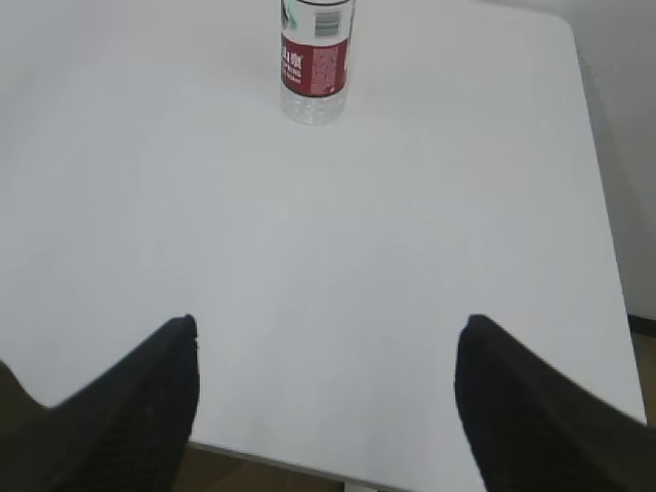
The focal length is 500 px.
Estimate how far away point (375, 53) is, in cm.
57.4
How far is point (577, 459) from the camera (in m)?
0.072
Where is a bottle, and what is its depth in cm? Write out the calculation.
Location: (318, 26)
Endpoints: (282, 62), (347, 62)
Span in pixels = 347 - 282 = 65 px
Real span ~ 5.8 cm
Depth = focal length * real span / span in pixels = 500 * 5.8 / 65 = 44.6 cm
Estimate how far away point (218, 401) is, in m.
0.334
